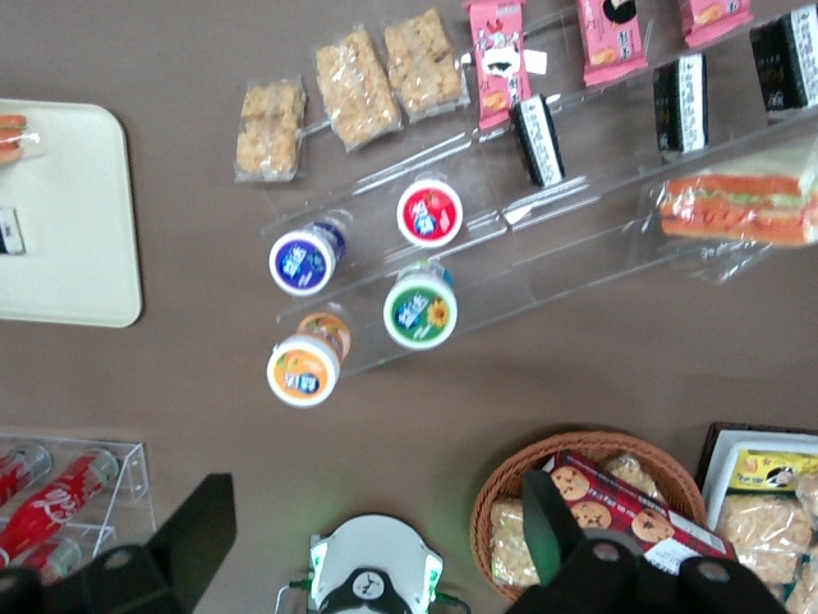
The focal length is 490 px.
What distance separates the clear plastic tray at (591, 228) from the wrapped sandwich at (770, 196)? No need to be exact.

~24 centimetres

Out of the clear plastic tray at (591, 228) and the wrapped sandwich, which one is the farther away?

The clear plastic tray

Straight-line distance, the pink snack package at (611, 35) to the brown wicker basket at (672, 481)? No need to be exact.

~51 centimetres

